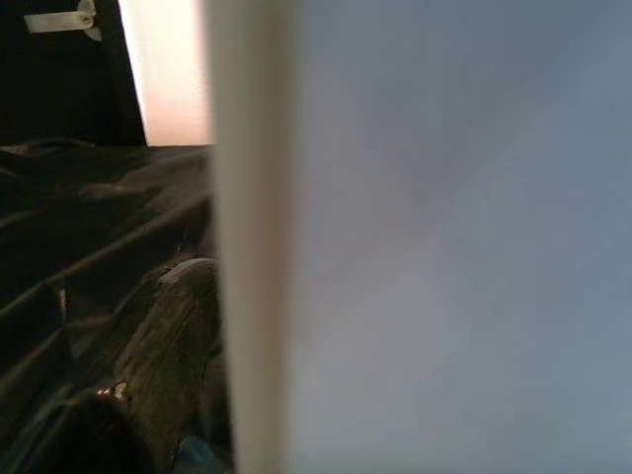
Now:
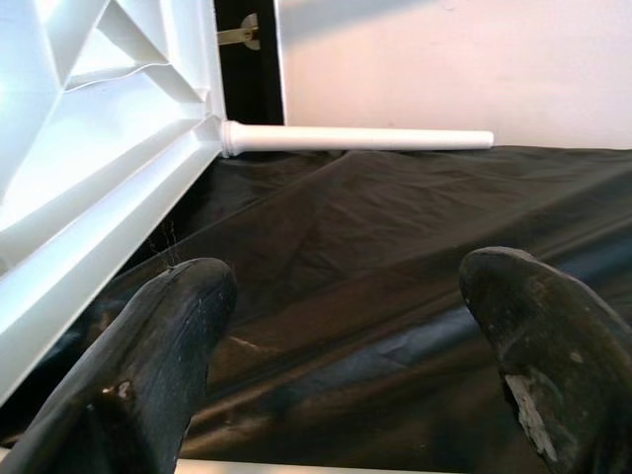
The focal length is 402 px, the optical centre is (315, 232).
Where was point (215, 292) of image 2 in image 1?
on the gripper
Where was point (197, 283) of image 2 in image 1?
on the gripper
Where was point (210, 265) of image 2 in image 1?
on the gripper
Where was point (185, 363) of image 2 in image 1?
on the gripper
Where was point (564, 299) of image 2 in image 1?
on the gripper
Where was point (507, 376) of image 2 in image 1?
on the gripper
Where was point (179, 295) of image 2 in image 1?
on the gripper
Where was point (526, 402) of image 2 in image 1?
on the gripper
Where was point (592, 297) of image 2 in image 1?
on the gripper
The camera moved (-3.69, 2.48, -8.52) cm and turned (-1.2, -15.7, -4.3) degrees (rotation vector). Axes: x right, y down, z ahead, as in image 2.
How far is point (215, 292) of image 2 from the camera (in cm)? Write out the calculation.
Match in image 1: it moves with the camera, so can't triangulate
Depth by eye ≈ 8.4 cm
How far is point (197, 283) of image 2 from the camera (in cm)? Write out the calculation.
Match in image 1: it moves with the camera, so can't triangulate
Depth by eye ≈ 7.9 cm
